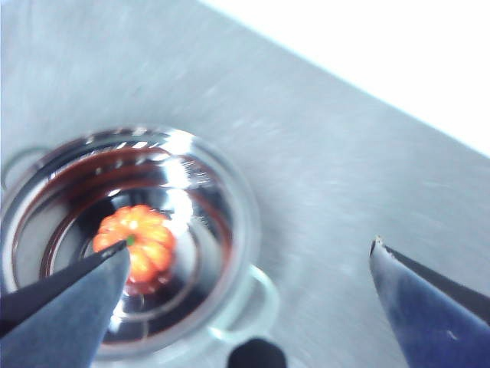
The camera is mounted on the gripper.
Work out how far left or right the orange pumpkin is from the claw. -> 11.1 centimeters left
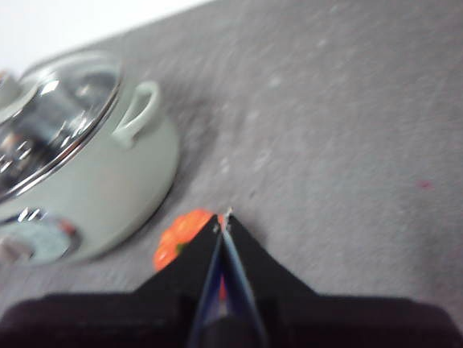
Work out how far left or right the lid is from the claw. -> 20.5 centimeters left
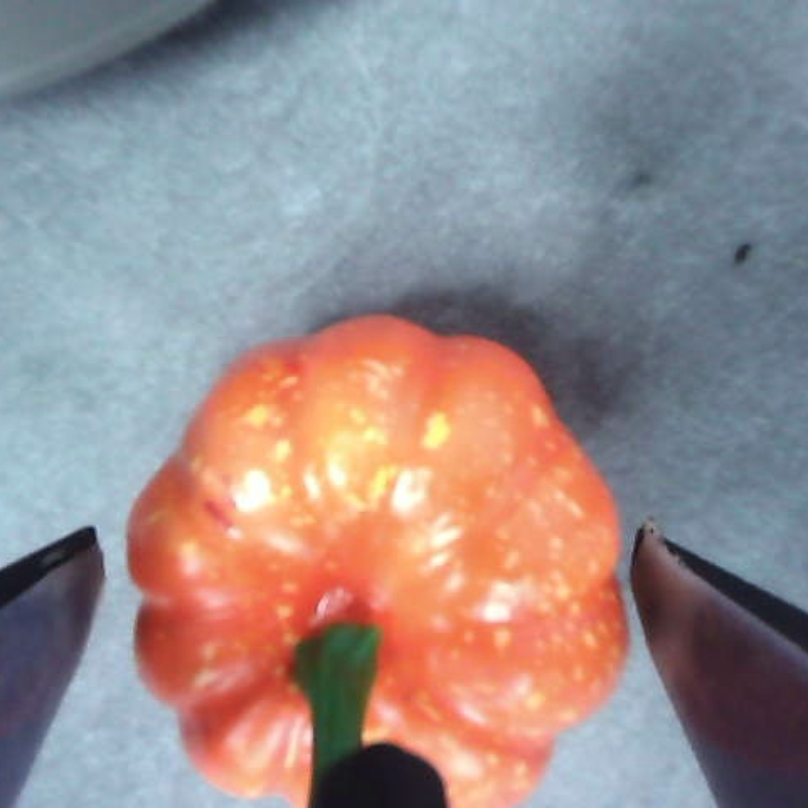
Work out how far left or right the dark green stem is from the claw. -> 0.4 centimeters left
